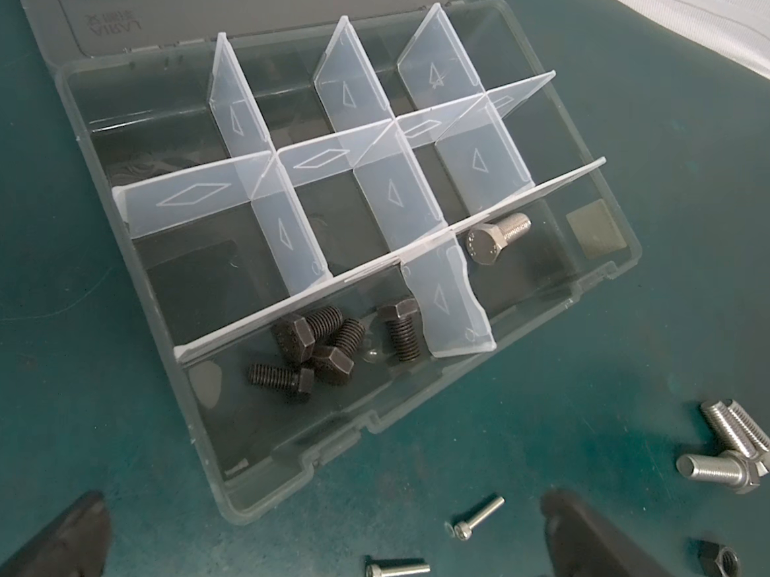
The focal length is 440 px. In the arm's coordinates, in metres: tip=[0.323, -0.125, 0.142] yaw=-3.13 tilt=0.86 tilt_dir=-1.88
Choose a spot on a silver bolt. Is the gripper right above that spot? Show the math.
Silver bolt: at (374, 572)
Spot straight below the gripper: (238, 485)
Gap right in the picture ≈ 0.076 m
Gap up in the picture ≈ -0.042 m
Picture right, in the arm's axes = (cos(yaw), sin(yaw)) = (cos(-3.13), sin(-3.13)) = (-1.000, -0.012)
Picture up, in the arm's axes = (-sin(yaw), cos(yaw)) = (0.012, -1.000)
Move = gap right × picture right + gap up × picture up = 0.076 × (-1.000, -0.012) + (-0.042) × (0.012, -1.000) = (-0.077, 0.041) m
Target = tip + move = (0.323, -0.125) + (-0.077, 0.041) = (0.246, -0.084) m
Distance to move = √((-0.077)² + 0.041²) = 0.087 m
Lined up (within 0.02 m)? 0.087 ≥ 0.02, so no
